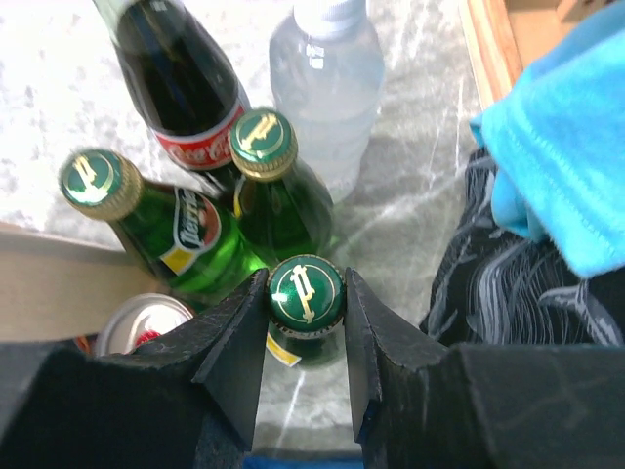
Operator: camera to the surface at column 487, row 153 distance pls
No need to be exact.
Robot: The picture puts the surface at column 487, row 153 at a depth of 0.30 m.
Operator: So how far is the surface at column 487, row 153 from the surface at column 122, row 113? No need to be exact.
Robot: Measured in 3D, the distance from the surface at column 487, row 153 to the surface at column 122, row 113 is 0.33 m.
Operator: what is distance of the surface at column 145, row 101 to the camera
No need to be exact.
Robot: From the lens, the surface at column 145, row 101 is about 0.18 m away.
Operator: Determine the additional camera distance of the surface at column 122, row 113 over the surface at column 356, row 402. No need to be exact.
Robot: The depth of the surface at column 122, row 113 exceeds that of the surface at column 356, row 402 by 0.27 m.
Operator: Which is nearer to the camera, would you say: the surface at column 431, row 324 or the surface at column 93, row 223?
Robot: Between the surface at column 431, row 324 and the surface at column 93, row 223, the one that comes first in depth is the surface at column 431, row 324.
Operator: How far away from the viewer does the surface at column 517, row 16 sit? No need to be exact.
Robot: The z-distance from the camera to the surface at column 517, row 16 is 0.39 m.
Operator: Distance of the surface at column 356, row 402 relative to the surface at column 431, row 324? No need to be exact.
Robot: Measured point to point, the surface at column 431, row 324 and the surface at column 356, row 402 are 0.16 m apart.
